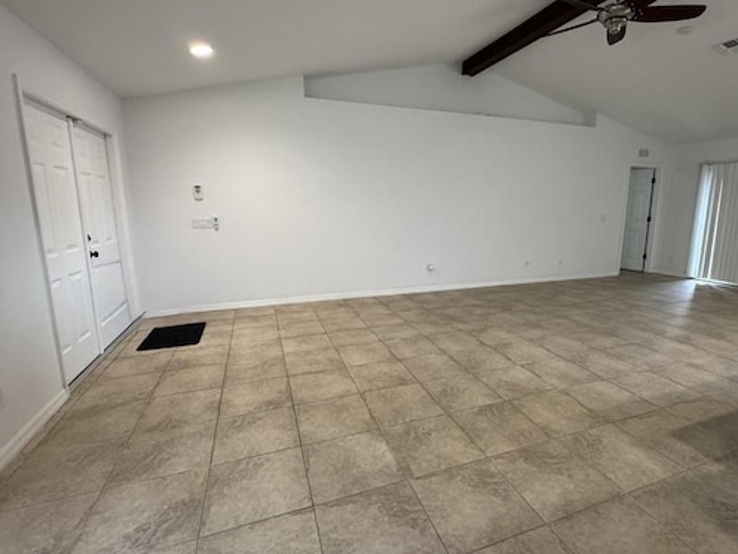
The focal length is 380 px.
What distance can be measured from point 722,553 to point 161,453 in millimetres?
2630

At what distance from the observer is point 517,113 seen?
19.4ft

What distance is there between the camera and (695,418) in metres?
2.23

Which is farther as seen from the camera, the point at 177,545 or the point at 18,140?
the point at 18,140

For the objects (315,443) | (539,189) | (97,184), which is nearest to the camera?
(315,443)

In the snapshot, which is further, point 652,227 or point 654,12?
point 652,227

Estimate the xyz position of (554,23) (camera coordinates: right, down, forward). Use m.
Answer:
(1.88, -2.56, 3.62)

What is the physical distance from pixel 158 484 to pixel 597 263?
7.14 metres

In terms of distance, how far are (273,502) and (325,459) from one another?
34 cm

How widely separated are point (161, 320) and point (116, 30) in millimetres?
2984

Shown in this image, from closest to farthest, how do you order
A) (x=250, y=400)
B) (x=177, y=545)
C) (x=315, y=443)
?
(x=177, y=545) < (x=315, y=443) < (x=250, y=400)

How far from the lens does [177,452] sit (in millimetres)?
2205

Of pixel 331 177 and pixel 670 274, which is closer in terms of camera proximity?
pixel 331 177

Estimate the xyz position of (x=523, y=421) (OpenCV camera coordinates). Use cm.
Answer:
(98, 90, 229)

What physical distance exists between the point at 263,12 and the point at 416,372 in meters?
2.94

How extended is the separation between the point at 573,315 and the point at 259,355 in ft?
11.8

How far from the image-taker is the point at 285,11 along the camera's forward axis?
9.54 feet

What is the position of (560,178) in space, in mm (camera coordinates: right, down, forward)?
(3258, -1658, 6091)

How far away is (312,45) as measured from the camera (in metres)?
3.73

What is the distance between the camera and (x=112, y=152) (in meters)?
4.23

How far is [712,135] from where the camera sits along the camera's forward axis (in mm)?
5795

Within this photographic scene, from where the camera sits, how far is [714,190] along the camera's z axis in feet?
19.7

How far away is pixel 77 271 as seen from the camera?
10.9 feet
